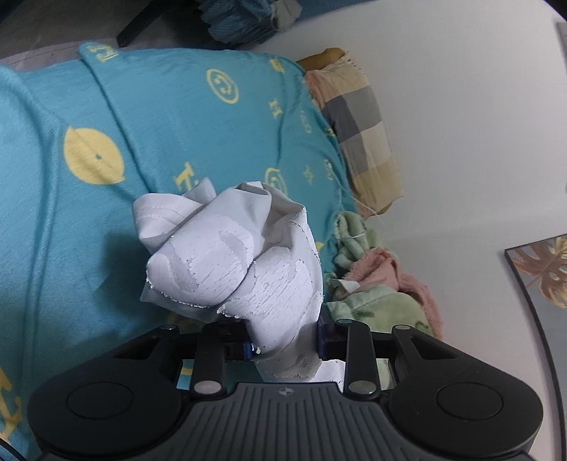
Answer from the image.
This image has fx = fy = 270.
Prompt: How far away does the spot at 478,274 sit from the point where this was shot (centimetres)?
Response: about 103.9 cm

Prompt: How far away does the spot at 247,45 sit from the point where this was shot (centimetres)?
Response: about 104.9 cm

Prompt: How far away does the spot at 171,175 sit from the point where this was shot (centimetres)?
Response: about 25.0 cm

Prompt: How far away does the spot at 389,170 sit from the point where this was shot (centimetres)?
Response: about 113.9 cm

Prompt: How far away does the spot at 499,332 sit from the point where this was shot (centimetres)?
Response: about 77.0 cm

Prompt: How far away does the spot at 134,167 sit from the point where this was shot (centimetres)?
Response: about 20.7 cm

Prompt: what depth is the spot at 249,315 at
Report lengths in centimetres.
Response: about 10.9 cm

